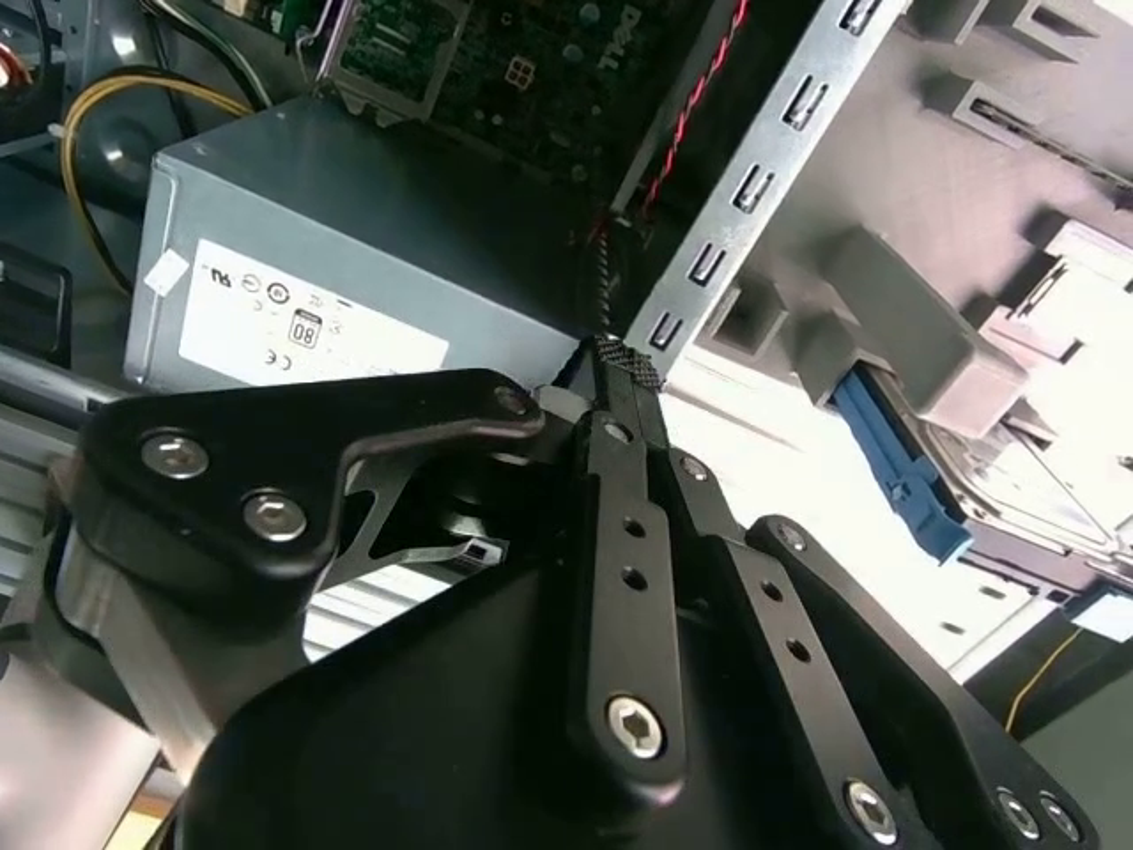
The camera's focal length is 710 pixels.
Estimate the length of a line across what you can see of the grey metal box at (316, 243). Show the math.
Real size ≈ 14.6 cm
Edges: (142, 246), (565, 240)
Apparent size = √((565 − 142)² + (246 − 240)²) = 423 px
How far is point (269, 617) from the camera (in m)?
0.070
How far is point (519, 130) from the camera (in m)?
0.310
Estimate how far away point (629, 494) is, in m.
0.102
